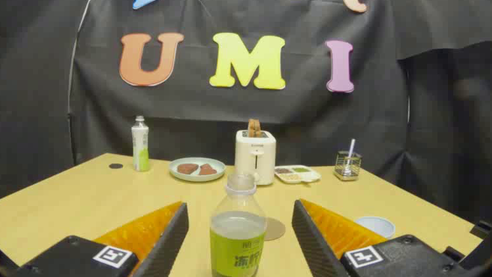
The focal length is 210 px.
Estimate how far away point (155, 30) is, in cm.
85.5
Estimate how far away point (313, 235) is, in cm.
9.6
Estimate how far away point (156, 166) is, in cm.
73.7
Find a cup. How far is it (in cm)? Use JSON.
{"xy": [375, 225], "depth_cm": 25.2}
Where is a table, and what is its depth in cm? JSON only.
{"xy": [81, 202], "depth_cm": 34.9}
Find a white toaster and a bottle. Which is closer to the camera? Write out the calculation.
White toaster: pixel (255, 156), depth: about 61.9 cm
Bottle: pixel (238, 237), depth: about 17.0 cm
Comparison: 17.0 < 61.9
Closer to the camera: bottle
